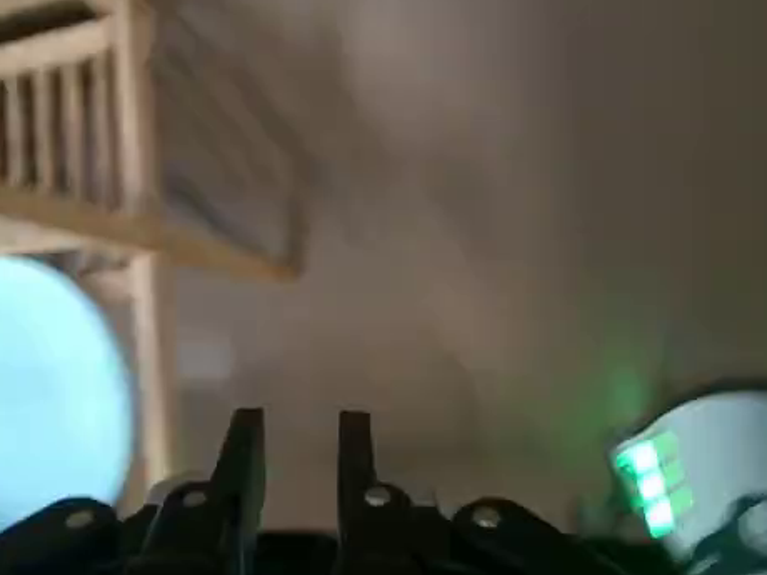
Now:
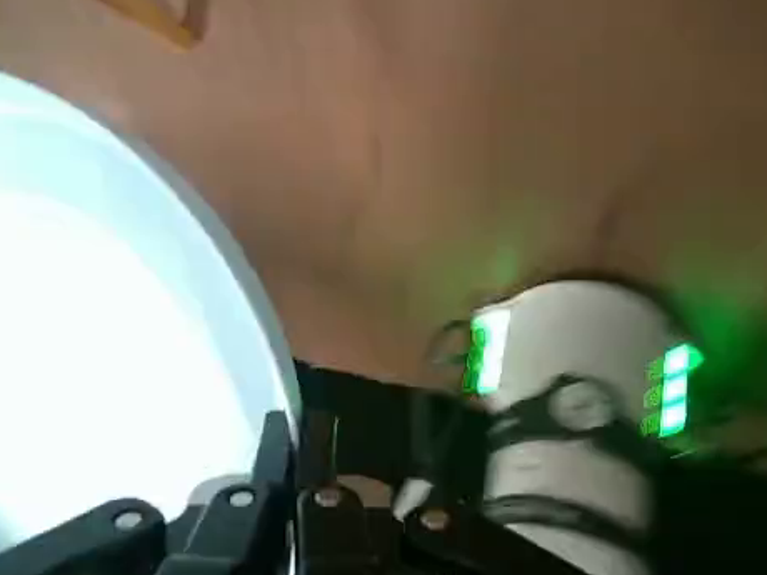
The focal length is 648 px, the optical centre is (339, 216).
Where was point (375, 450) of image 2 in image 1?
out of view
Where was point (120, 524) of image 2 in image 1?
on the gripper
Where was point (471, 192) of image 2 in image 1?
[584, 341]
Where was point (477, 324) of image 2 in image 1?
[621, 461]
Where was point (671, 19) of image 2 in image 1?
[732, 158]
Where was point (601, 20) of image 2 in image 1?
[670, 173]
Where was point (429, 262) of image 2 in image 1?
[556, 413]
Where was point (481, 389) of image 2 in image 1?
[654, 531]
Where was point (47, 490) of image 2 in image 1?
out of view
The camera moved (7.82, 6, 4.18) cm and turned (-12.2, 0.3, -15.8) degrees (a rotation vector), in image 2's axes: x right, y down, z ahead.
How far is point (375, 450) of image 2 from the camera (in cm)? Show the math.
Same point in image 1: out of view, so can't triangulate
Depth by eye ≈ 70.2 cm
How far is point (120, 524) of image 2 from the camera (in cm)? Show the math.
Same point in image 1: it moves with the camera, so can't triangulate
Depth by eye ≈ 10.0 cm
